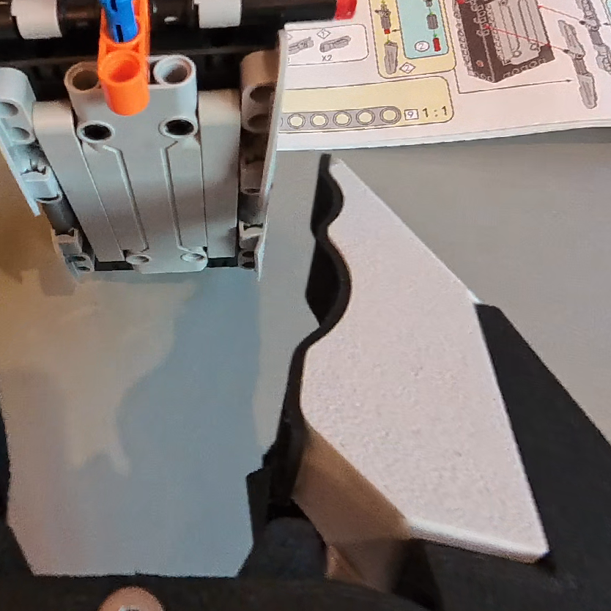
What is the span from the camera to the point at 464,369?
8.9 cm

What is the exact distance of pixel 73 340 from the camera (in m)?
0.182

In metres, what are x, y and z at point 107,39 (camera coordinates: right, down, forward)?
(-0.032, -0.043, 0.086)

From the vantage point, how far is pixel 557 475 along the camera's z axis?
7.9cm

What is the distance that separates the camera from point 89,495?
17.0 cm

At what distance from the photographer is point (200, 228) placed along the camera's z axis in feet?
0.495

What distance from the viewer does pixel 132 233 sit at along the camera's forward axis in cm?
14.8

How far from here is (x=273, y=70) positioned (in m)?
0.100

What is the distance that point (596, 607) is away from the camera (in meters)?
0.068

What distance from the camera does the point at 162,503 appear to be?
0.173 metres
